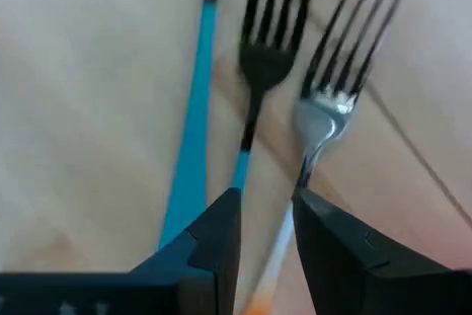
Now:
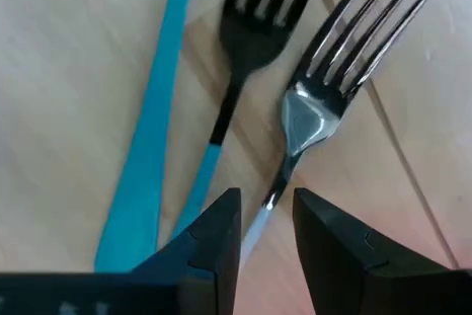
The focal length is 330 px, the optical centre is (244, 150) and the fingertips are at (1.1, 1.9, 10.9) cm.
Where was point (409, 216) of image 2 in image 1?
[431, 202]
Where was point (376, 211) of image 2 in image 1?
[398, 200]
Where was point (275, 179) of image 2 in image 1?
[298, 178]
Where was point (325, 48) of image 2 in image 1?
[324, 63]
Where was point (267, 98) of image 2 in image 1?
[284, 110]
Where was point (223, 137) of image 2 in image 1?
[250, 146]
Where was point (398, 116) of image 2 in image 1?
[401, 113]
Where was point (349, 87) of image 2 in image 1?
[351, 92]
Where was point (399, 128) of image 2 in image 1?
[404, 122]
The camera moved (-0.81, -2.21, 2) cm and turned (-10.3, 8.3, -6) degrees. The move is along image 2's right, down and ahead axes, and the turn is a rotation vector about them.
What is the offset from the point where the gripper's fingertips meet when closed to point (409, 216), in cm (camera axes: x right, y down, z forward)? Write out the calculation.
In image 1: (431, 202)
Lens distortion: small
With the camera's turn undone = (431, 202) rotated by (10.3, -8.3, 6) degrees = (367, 156)
Shift in y = 156 - 216 = -60 px
Pixels from centre = 156 - 150 = 6 px
Depth = (focal length * move down - pixels from centre * move ahead) / shift = (330 * (-2.21) - 6 * 2) / (-60) = (-729.3 - 12) / (-60) = -741.3 / (-60) = 12.4 cm
Right of the camera = (x - centre x) * depth / focal length = (409 - 244) * 12.4 / 330 = 6.2 cm
Down from the camera = (y - centre y) * depth / focal length = (216 - 150) * 12.4 / 330 = 2.5 cm
Offset = (right, down, depth) - fingertips = (6.2, 2.5, 12.4) - (1.1, 1.9, 10.9) = (5.1, 0.6, 1.5) cm
If I closed now, would that point be between the fingertips? no
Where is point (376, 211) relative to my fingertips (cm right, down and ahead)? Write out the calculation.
In image 1: (398, 200)
Lens distortion: small
With the camera's turn undone = (398, 200) rotated by (10.3, -8.3, 6) degrees = (339, 152)
Shift in y = 152 - 211 = -59 px
Pixels from centre = 152 - 150 = 2 px
Depth = (focal length * move down - pixels from centre * move ahead) / shift = (330 * (-2.21) - 2 * 2) / (-59) = (-729.3 - 4) / (-59) = -733.3 / (-59) = 12.4 cm
Right of the camera = (x - centre x) * depth / focal length = (376 - 244) * 12.4 / 330 = 5.0 cm
Down from the camera = (y - centre y) * depth / focal length = (211 - 150) * 12.4 / 330 = 2.3 cm
Offset = (right, down, depth) - fingertips = (5.0, 2.3, 12.4) - (1.1, 1.9, 10.9) = (3.9, 0.4, 1.5) cm
If I closed now, would that point be between the fingertips? maybe
